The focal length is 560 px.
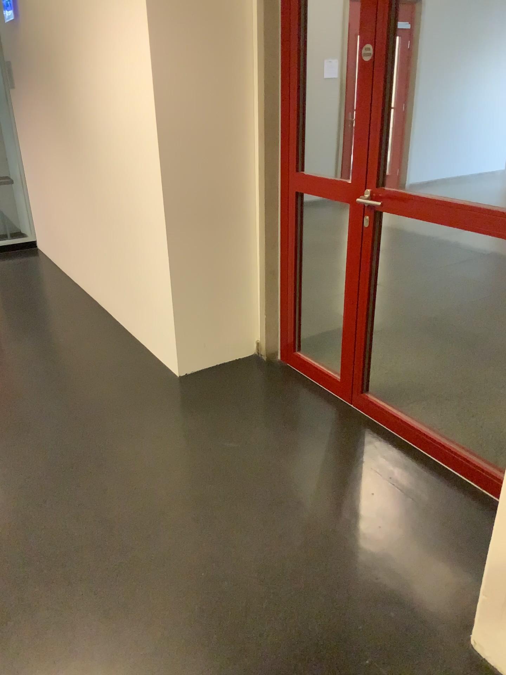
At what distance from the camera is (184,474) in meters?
2.37

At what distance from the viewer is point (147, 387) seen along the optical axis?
306cm

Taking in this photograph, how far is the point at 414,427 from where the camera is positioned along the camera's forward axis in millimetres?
2504

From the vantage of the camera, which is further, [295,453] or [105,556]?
[295,453]

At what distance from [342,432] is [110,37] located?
2279 mm

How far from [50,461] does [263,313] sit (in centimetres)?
142

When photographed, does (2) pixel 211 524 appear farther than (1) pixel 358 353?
No

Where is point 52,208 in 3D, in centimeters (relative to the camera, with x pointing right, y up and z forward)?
(-171, 104, 479)

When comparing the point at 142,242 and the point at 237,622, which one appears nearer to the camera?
the point at 237,622

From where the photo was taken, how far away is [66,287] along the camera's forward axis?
4680 millimetres

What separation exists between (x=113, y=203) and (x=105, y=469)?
172cm

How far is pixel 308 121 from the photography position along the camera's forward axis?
11.7 feet

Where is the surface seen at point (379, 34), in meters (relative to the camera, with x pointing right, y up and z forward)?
(0.49, 1.14, 2.16)

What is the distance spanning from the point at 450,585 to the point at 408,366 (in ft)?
5.11

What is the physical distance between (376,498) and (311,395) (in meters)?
0.83

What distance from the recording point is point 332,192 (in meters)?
2.62

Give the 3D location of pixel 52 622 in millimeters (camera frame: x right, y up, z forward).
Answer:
(-614, -900, 1723)

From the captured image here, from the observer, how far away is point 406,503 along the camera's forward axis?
7.13 ft

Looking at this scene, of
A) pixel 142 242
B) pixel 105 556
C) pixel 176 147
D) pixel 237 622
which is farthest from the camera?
pixel 142 242

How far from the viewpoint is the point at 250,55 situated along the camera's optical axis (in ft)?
8.76

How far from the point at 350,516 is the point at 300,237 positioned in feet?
4.91

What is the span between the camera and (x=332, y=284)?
3.62 m

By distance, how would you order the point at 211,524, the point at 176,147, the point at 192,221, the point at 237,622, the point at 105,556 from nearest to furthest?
the point at 237,622 < the point at 105,556 < the point at 211,524 < the point at 176,147 < the point at 192,221
